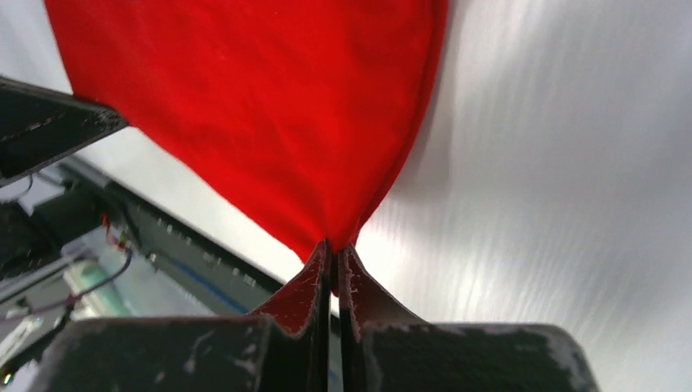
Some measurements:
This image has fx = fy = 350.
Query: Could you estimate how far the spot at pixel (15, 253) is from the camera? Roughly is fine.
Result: 39cm.
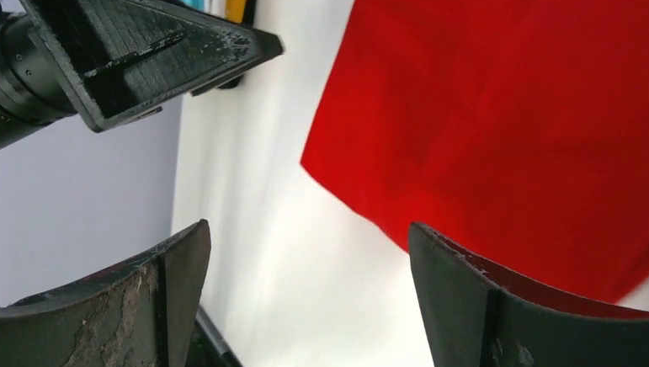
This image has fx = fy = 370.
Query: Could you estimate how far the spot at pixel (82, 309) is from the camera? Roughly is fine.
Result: 7cm.
